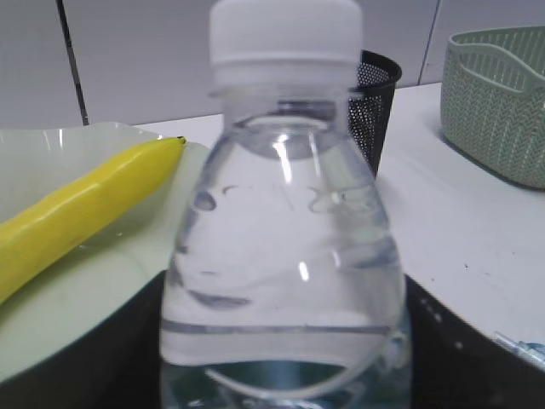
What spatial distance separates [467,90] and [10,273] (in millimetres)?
349

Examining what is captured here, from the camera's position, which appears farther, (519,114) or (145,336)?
(519,114)

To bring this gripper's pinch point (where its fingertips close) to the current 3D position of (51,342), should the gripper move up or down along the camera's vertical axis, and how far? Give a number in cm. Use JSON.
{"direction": "down", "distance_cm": 4.0}

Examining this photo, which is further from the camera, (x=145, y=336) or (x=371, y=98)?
(x=371, y=98)

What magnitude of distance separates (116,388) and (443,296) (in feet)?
0.700

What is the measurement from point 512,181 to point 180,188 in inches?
10.63

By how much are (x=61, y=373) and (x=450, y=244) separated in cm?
26.2

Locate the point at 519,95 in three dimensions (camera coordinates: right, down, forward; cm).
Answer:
(17.9, -6.8, 30.6)

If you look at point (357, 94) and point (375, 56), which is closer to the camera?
point (357, 94)

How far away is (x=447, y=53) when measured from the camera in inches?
14.57

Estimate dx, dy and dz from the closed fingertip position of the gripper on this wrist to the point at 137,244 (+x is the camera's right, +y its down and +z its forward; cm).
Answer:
(-8.7, -0.1, 14.3)

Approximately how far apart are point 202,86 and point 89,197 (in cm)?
21.5

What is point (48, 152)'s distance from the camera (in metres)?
0.268

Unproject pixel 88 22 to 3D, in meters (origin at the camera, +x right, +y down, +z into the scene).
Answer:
(-0.153, -0.138, 0.351)

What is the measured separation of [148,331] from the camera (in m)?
0.091

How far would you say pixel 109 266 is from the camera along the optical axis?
0.819 feet

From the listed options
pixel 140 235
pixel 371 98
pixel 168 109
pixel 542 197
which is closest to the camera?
pixel 371 98

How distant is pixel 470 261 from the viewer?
0.883 feet

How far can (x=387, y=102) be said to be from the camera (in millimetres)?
260

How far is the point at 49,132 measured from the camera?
0.273 metres

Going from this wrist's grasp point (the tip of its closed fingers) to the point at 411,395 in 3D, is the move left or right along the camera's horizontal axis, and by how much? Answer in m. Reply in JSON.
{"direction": "right", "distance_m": 0.029}

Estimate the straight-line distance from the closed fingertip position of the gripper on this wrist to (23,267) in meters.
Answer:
0.163

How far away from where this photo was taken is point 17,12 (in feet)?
1.072

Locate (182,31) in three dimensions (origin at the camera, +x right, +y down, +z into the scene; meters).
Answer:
(-0.082, -0.144, 0.385)

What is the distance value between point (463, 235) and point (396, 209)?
0.048 meters

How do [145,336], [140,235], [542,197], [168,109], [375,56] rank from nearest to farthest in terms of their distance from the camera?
[145,336], [140,235], [375,56], [542,197], [168,109]

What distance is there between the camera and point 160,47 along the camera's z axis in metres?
0.385
